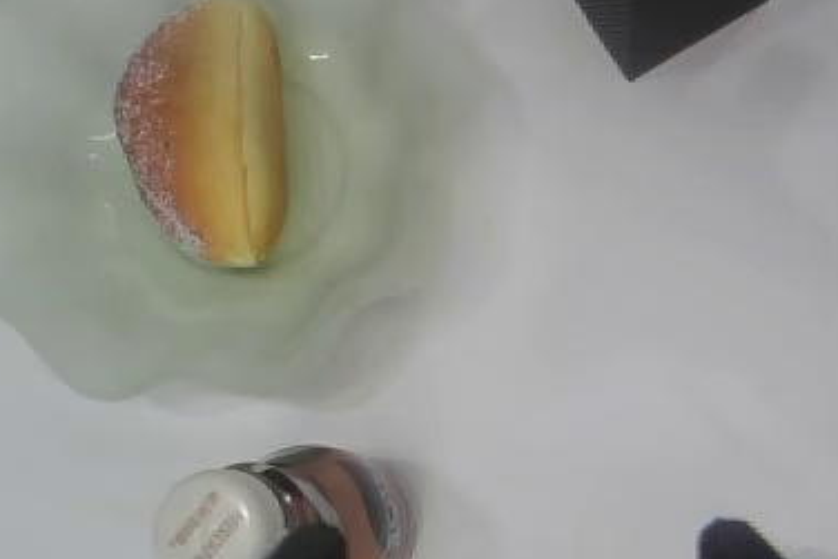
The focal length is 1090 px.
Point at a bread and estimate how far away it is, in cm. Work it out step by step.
Location: (201, 87)
Edge pixels: (195, 3), (206, 261)
Apparent size = √((206 - 195)² + (261 - 3)²) = 258 px
True size ≈ 10.6 cm
Distance = focal length · true size / apparent size = 1090 · 10.6 / 258 = 44.8 cm
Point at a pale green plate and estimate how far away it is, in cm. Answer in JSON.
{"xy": [54, 239], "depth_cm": 46.0}
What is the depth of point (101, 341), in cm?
45.1
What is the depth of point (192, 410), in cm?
46.5
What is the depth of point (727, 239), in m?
0.454
